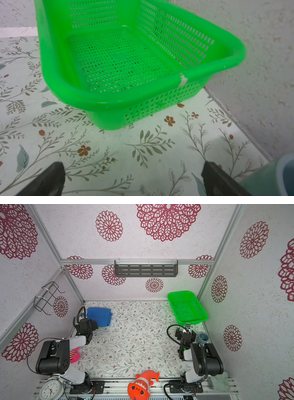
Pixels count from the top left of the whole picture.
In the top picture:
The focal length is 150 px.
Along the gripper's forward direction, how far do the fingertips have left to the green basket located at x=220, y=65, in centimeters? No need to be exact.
9 cm
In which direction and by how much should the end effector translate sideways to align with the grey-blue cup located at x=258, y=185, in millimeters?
106 mm to the right
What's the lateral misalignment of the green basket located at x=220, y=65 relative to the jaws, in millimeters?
98 mm to the right
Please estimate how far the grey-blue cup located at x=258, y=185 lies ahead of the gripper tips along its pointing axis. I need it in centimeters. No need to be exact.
1 cm
